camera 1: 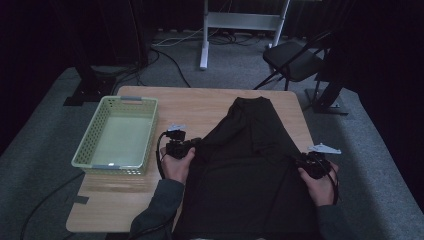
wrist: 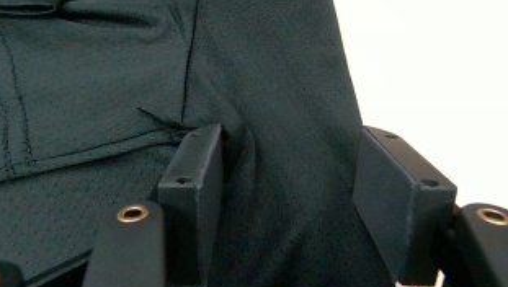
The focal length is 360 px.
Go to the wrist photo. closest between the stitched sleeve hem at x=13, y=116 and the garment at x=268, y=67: the stitched sleeve hem
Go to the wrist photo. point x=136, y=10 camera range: 13.8 cm
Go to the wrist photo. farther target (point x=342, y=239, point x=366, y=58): point x=366, y=58
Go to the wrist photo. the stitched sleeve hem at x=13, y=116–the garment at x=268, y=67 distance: 8.2 cm
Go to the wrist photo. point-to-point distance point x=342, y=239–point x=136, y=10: 11.3 cm
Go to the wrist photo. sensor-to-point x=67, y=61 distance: 12.2 cm
